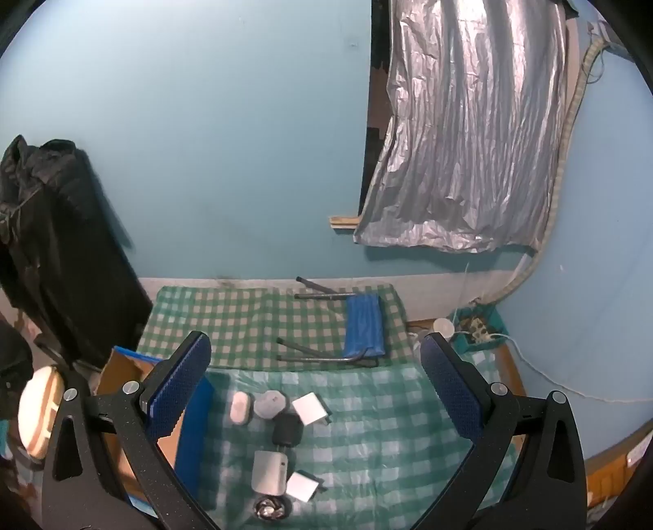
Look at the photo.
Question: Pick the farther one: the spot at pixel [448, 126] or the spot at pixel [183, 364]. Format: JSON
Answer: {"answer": "spot at pixel [448, 126]"}

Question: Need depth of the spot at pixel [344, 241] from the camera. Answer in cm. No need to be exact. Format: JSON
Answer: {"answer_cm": 101}

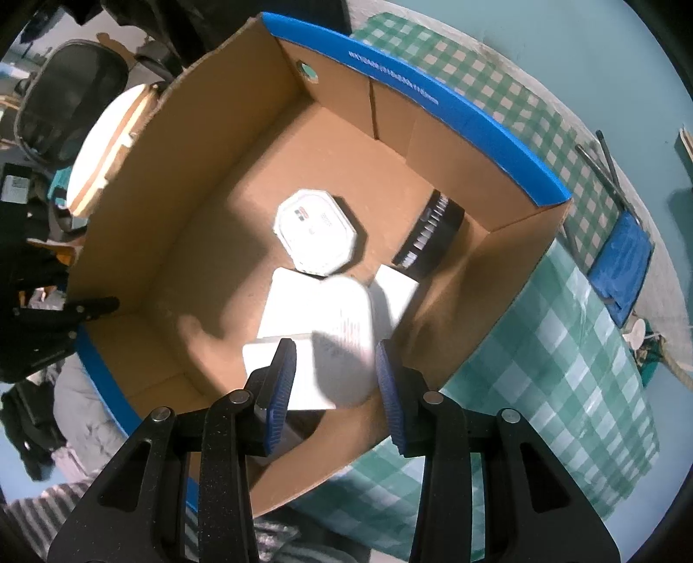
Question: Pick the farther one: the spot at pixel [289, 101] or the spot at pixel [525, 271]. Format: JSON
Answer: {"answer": "spot at pixel [289, 101]"}

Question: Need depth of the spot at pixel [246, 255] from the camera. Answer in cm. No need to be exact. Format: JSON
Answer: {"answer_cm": 23}

